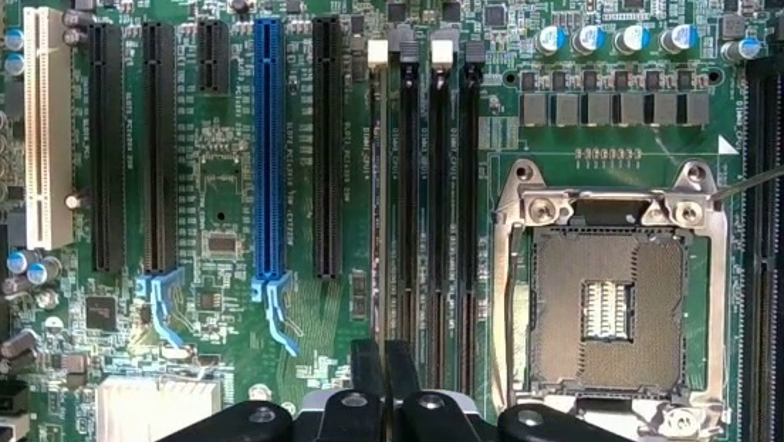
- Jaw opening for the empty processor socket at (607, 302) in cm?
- 4.9 cm
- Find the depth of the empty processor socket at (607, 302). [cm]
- 19.1 cm
